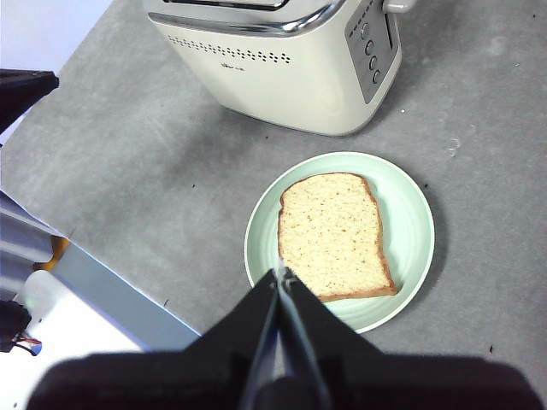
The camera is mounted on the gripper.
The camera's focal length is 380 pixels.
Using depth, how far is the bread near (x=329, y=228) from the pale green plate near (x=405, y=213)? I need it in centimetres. 8.0 cm
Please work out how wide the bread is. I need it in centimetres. 11.2 cm
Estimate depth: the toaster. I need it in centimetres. 35.9 cm
